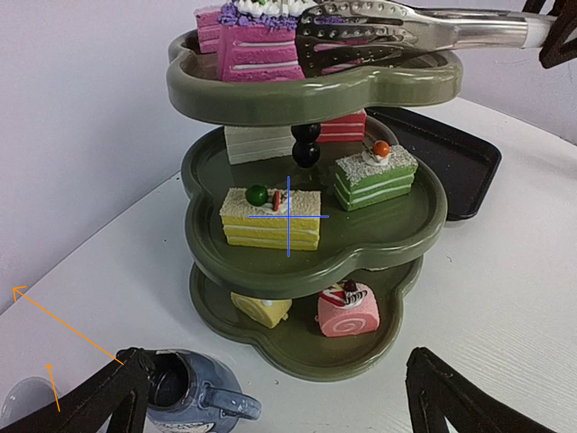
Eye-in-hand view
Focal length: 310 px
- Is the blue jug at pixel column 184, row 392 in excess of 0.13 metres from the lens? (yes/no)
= yes
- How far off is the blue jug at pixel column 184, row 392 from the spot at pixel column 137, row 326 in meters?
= 0.160
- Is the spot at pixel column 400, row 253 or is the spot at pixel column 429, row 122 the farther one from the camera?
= spot at pixel column 429, row 122
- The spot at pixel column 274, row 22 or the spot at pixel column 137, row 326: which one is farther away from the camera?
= spot at pixel column 137, row 326
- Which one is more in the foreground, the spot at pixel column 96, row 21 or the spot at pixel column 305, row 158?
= spot at pixel column 305, row 158
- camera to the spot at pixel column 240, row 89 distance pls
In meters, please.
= 0.117
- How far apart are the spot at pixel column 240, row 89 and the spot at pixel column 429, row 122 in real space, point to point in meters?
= 0.544
